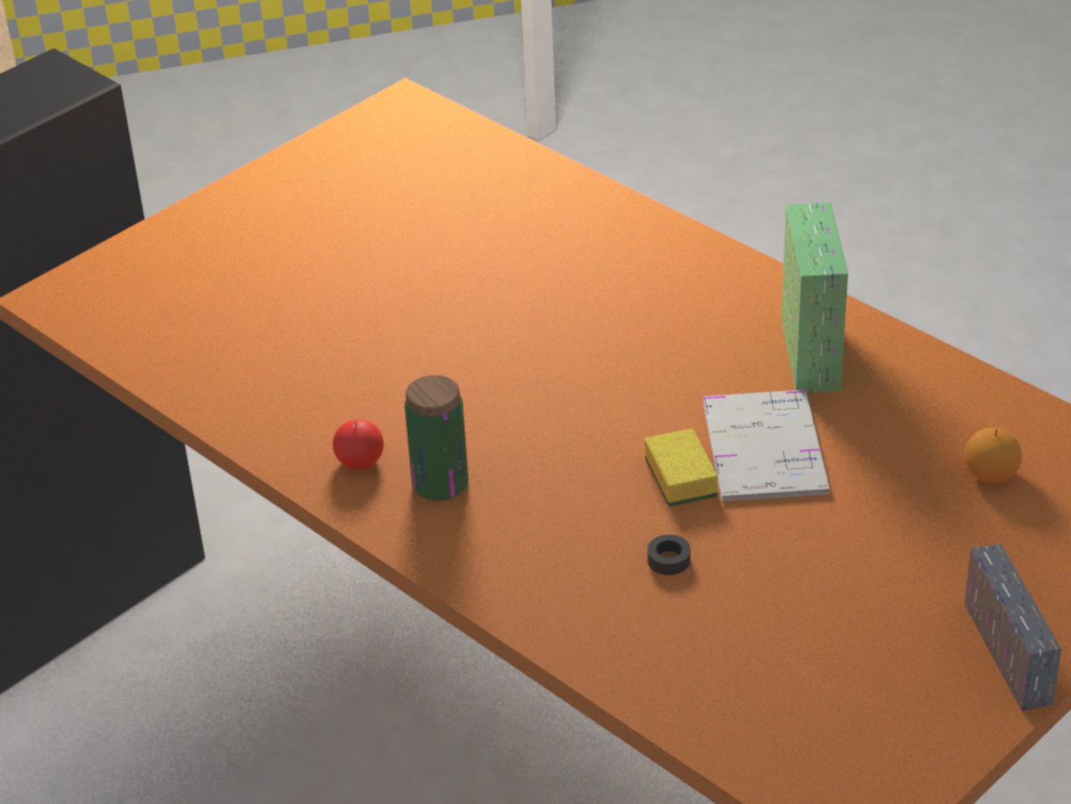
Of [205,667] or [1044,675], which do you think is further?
[205,667]

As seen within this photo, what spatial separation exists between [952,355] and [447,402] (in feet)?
2.40

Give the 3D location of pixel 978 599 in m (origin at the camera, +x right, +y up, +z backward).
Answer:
(0.515, -0.230, -2.581)

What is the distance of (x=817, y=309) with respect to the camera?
2.87 m

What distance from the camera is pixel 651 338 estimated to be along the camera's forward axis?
306.2 cm

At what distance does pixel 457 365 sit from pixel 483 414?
112 millimetres

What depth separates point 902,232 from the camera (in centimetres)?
473.4

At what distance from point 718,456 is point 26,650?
148.1 cm

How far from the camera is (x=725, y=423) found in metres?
2.90

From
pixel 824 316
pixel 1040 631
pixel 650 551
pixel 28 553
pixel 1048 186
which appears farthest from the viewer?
pixel 1048 186

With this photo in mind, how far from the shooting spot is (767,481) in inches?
110.45

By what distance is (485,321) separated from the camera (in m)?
3.11

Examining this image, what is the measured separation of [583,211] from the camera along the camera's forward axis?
10.856 ft

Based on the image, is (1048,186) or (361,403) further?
(1048,186)

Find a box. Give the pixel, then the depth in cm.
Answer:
(1012, 627), 248.3 cm

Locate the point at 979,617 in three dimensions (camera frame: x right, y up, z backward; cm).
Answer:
(51.7, -25.1, -258.9)

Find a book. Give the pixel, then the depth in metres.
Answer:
(765, 446), 2.860 metres

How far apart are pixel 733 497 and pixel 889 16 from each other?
2927mm

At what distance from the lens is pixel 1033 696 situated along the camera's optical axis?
8.165ft
